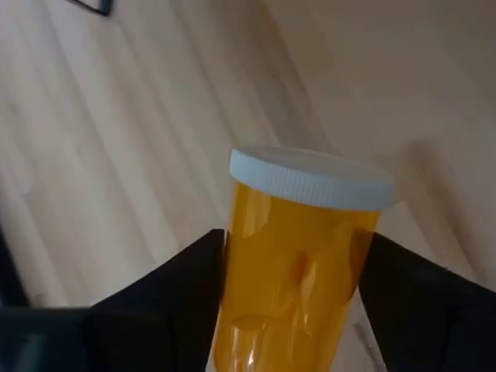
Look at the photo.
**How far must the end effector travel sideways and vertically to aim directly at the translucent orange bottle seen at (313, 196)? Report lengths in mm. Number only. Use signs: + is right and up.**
(1, 28)

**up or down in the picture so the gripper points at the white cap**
up

